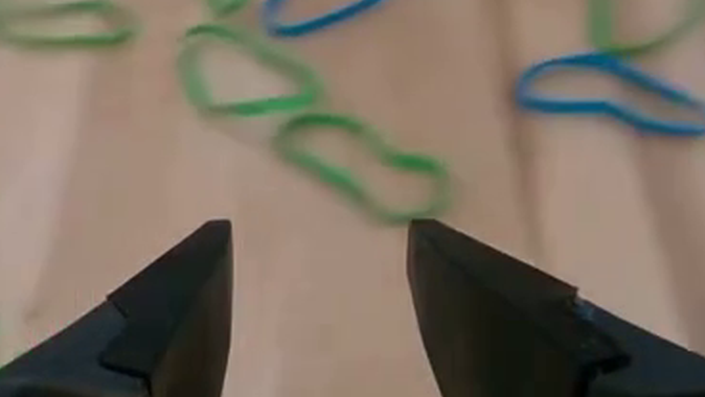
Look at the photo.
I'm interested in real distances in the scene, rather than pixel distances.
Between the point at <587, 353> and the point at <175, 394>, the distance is 4.3 centimeters.
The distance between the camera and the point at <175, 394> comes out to 6.7 centimeters.
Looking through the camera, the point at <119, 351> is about 6.1 centimeters away.
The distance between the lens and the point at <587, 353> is 6.8 centimeters.
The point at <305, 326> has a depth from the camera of 22.9 centimeters.
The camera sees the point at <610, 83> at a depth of 27.8 centimeters.
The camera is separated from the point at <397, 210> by 25.0 centimeters.
